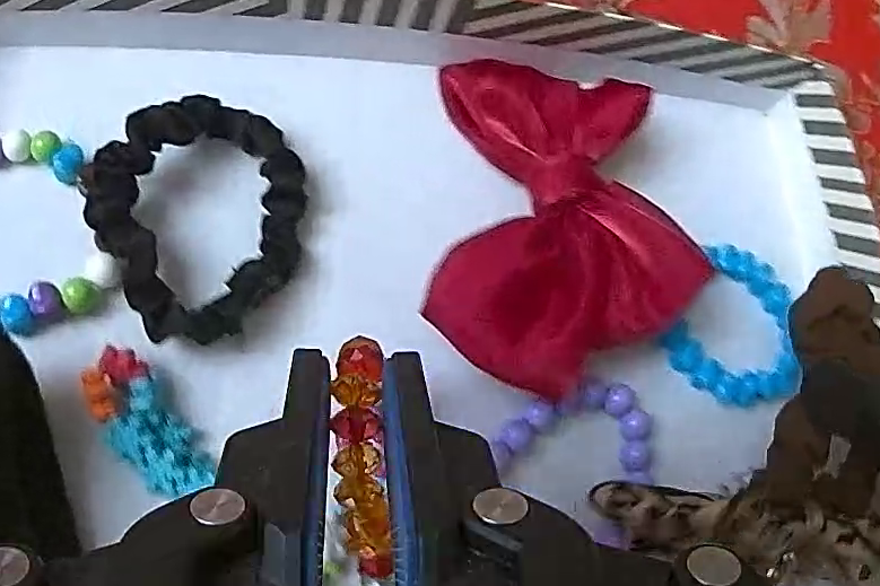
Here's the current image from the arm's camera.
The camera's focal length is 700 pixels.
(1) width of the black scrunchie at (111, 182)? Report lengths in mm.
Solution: about 57 mm
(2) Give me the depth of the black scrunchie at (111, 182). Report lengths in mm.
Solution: about 175 mm
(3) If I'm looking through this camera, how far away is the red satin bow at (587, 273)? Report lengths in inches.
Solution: about 7.1 in
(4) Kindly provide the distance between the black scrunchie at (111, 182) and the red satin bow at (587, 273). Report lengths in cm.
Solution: about 12.9 cm
